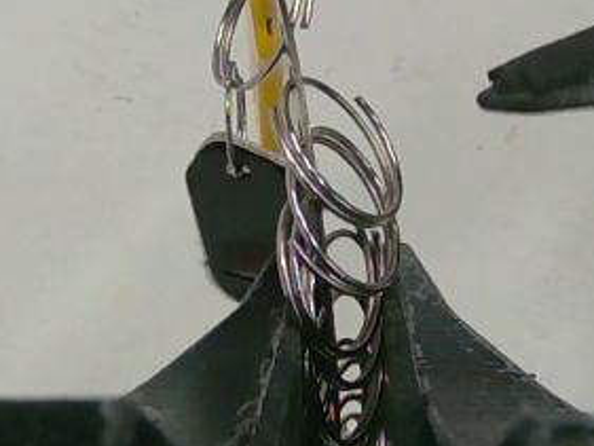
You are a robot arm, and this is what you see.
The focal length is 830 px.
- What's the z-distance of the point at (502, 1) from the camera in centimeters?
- 60.1 cm
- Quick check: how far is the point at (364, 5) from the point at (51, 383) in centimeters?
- 33.7 cm
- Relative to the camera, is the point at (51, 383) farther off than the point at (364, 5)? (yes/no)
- no
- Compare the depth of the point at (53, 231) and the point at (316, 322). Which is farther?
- the point at (53, 231)
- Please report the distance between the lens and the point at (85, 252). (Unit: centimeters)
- 50.7 cm
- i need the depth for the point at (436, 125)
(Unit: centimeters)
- 54.4 cm
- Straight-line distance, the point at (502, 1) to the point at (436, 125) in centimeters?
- 13.1 cm
